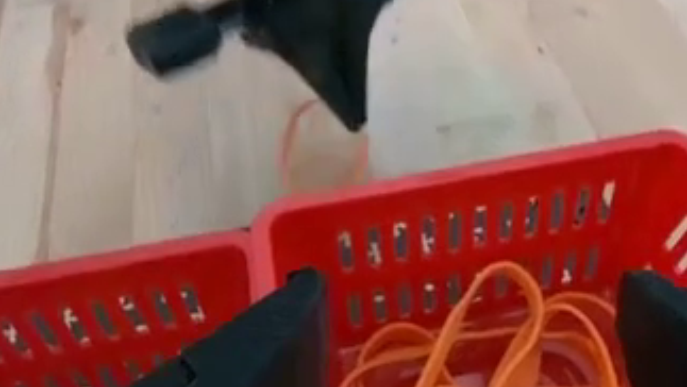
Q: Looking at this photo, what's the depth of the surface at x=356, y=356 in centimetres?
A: 19.9 cm
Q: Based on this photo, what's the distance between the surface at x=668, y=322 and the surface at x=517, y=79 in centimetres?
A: 38.0 cm
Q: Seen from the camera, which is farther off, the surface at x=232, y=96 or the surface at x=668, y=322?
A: the surface at x=232, y=96
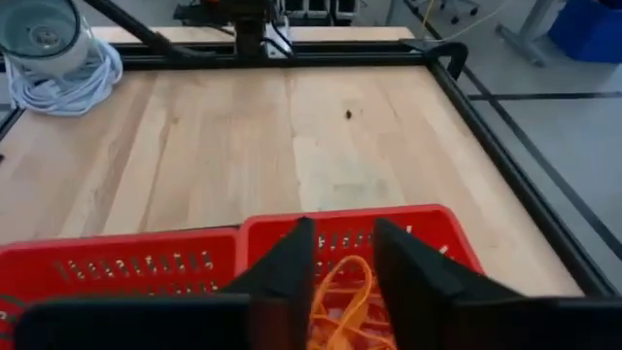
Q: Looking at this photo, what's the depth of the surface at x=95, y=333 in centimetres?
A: 3.5 cm
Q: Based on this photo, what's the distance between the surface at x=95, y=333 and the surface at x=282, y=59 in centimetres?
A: 62.3 cm
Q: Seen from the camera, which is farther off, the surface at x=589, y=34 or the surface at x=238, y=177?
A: the surface at x=589, y=34
